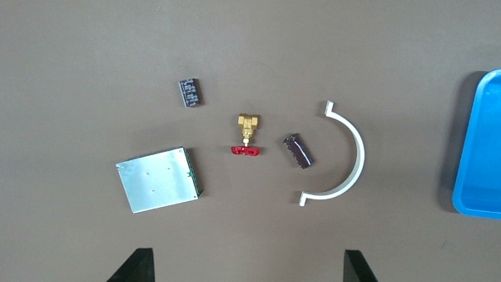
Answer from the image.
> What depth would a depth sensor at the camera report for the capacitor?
0.579m.
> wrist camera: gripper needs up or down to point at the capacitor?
Up.
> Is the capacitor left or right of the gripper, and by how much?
0.062m right.
